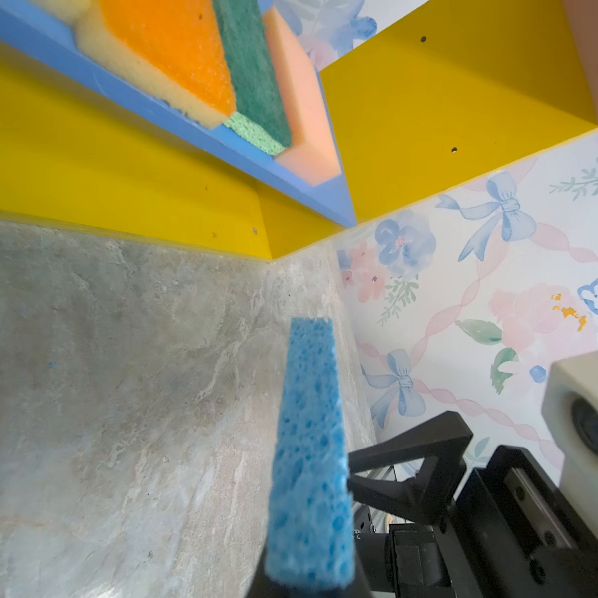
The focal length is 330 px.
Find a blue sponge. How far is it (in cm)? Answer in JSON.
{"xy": [309, 561], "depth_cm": 5.8}
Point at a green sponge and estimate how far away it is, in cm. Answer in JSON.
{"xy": [259, 121], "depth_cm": 20.4}
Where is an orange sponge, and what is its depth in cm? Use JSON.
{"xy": [309, 158], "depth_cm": 25.9}
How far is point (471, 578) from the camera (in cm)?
15.7
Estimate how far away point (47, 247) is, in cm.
23.3
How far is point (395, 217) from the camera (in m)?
0.813
